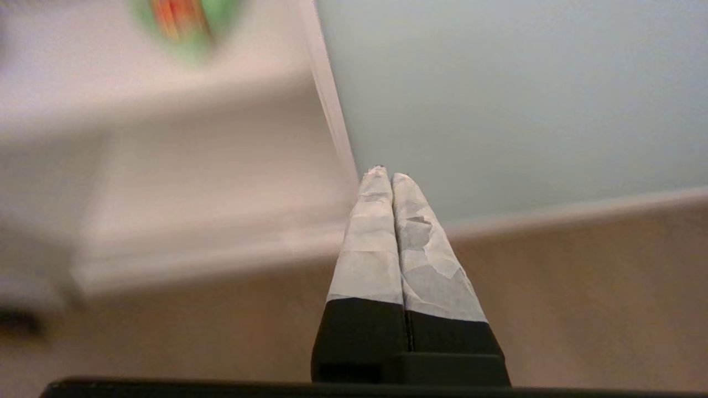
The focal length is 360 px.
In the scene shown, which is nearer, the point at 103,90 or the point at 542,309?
the point at 103,90

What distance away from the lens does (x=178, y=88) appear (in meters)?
0.525

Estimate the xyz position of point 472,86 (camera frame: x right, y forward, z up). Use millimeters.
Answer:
(139, 429, 137)

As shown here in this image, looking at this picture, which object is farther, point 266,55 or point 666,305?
point 666,305

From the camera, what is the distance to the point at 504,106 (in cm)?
47.1

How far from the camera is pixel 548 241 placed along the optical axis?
92.4 cm

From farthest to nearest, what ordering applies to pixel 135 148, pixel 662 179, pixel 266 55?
1. pixel 135 148
2. pixel 662 179
3. pixel 266 55

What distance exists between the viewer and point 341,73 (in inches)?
15.28

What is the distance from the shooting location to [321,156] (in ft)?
3.305

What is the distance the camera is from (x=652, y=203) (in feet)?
2.858

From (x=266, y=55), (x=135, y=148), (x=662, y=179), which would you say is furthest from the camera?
(x=135, y=148)

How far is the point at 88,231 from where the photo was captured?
3.161ft

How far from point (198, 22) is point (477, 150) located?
17.99 inches

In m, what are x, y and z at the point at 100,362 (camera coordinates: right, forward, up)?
(-0.649, 0.897, -0.411)

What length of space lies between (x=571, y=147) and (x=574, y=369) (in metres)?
0.520

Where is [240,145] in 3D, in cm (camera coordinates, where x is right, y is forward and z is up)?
(-34.3, 105.6, 16.4)

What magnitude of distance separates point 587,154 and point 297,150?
704 mm

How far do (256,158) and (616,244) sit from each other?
984mm

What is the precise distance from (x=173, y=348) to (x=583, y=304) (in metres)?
1.009

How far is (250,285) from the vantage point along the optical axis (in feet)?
3.104

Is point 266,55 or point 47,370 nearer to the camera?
point 266,55

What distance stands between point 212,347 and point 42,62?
2.250ft

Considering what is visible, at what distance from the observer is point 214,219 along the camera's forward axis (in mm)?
956
